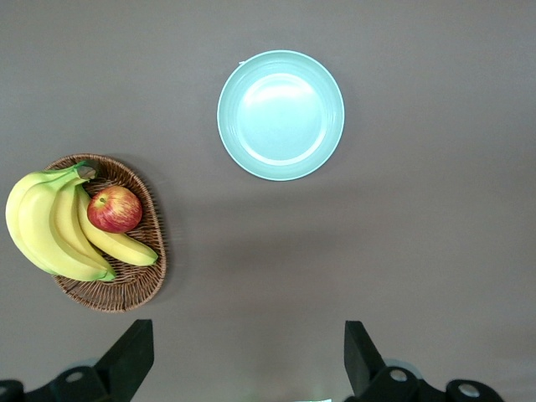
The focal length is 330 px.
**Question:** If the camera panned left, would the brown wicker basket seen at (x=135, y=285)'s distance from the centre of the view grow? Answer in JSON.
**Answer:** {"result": "no"}

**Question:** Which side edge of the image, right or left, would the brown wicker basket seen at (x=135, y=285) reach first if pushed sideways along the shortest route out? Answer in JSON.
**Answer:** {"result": "left"}

